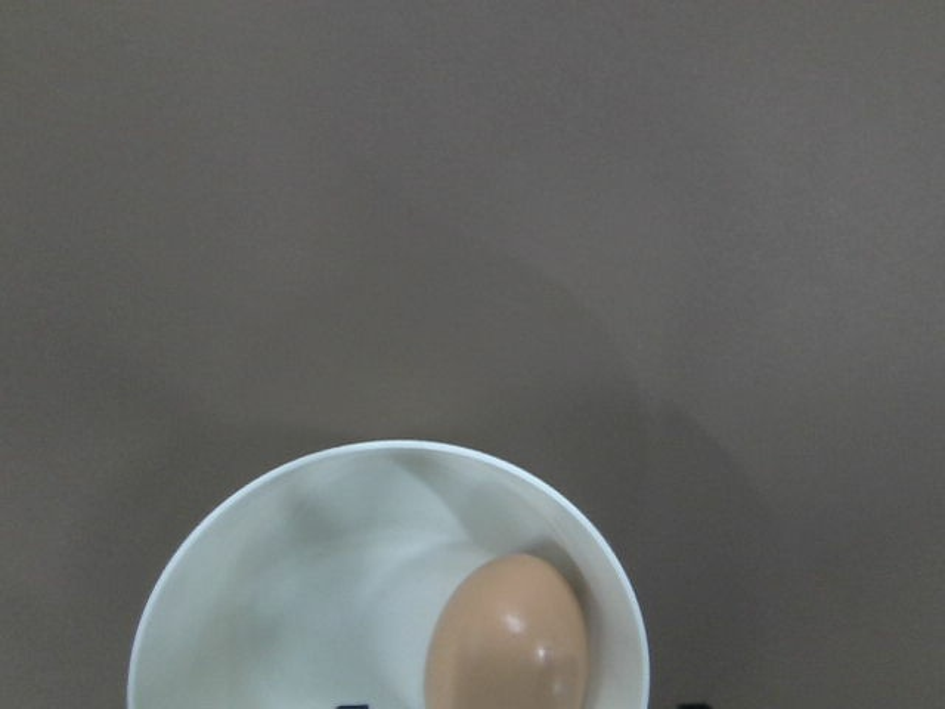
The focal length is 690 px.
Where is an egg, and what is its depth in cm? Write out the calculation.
Position in the image: (510, 634)
Edge pixels: (434, 631), (585, 631)
Span in the image = 585 - 434 = 151 px
True span: about 3.9 cm
Distance from the camera = focal length * true span / span in the image = 690 * 3.9 / 151 = 17.8 cm
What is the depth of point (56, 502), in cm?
19.1
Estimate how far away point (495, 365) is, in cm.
20.1
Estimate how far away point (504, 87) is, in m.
0.20
